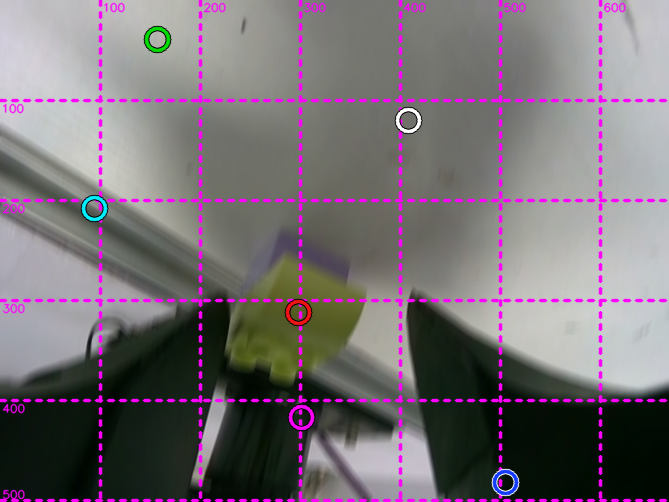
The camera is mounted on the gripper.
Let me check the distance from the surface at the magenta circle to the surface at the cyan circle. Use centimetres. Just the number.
17.9
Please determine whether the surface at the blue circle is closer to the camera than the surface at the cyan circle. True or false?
true
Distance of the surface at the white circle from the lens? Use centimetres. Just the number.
10.3
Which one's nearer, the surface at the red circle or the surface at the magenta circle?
surface at the red circle
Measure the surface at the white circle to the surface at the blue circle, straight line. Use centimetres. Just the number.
8.1
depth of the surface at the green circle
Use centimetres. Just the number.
9.7
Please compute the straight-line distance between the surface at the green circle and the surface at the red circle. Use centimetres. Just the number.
8.3
